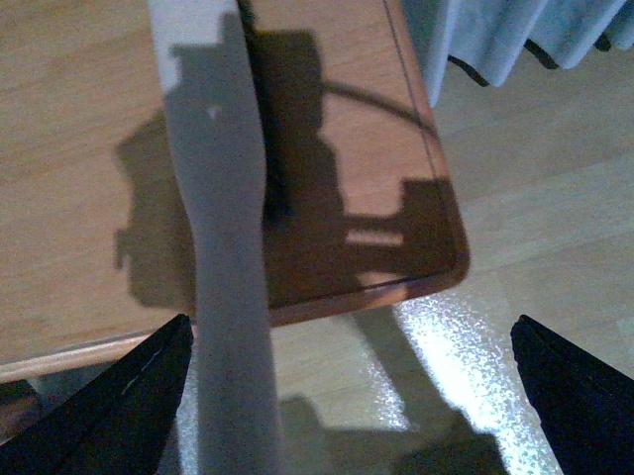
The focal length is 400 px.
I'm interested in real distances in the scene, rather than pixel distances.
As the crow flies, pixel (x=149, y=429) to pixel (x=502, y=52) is 27in.
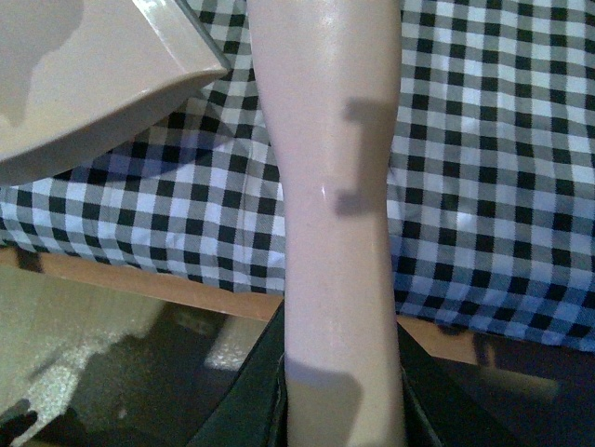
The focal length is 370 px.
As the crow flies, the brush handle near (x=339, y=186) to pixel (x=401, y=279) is 7in.
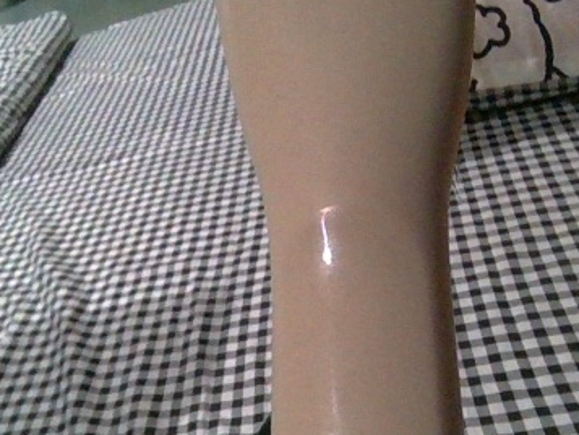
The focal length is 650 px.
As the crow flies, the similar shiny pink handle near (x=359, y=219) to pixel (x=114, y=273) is 29in.
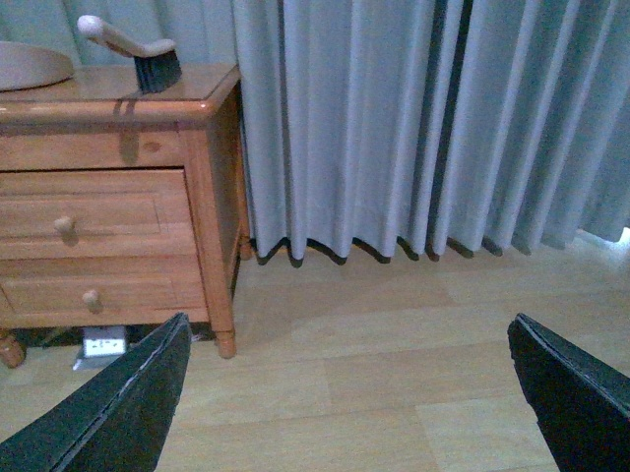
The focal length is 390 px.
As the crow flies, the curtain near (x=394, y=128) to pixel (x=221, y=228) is 18in.
